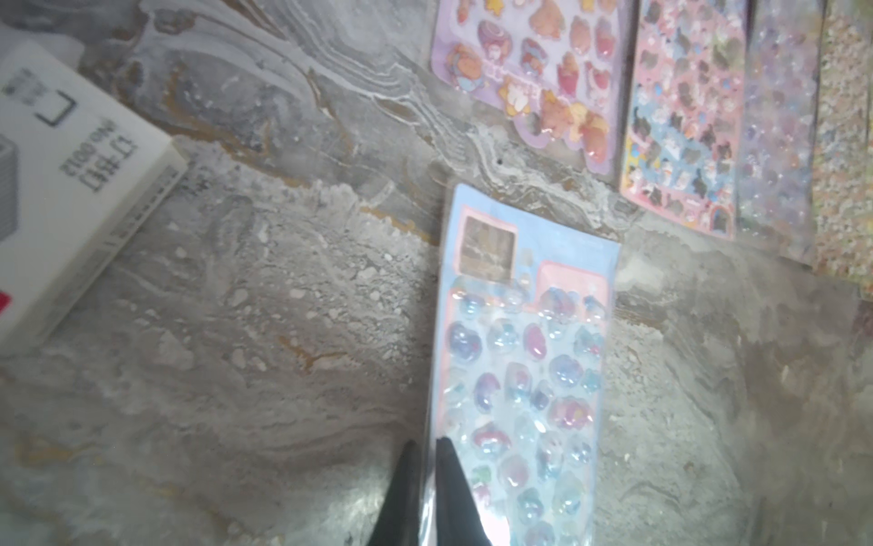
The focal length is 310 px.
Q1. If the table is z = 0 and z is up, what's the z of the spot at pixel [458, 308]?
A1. Its height is 0.000 m.

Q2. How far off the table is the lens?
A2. It's 0.103 m up.

